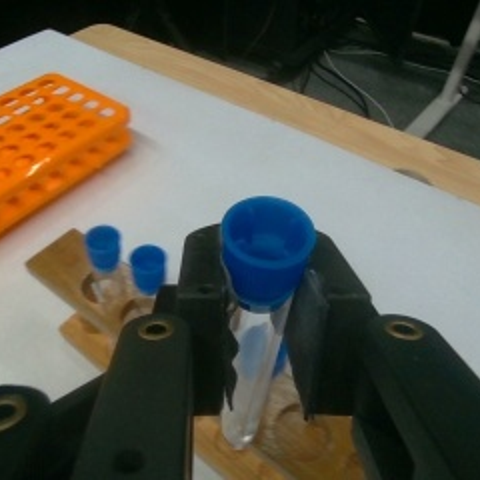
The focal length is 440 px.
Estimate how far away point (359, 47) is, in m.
1.971
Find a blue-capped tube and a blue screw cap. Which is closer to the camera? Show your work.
Blue-capped tube: pixel (267, 225), depth ~ 8.4 cm
Blue screw cap: pixel (105, 235), depth ~ 19.7 cm
Depths: 8.4 < 19.7
Closer to the camera: blue-capped tube
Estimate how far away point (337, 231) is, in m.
0.366
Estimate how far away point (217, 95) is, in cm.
54.9
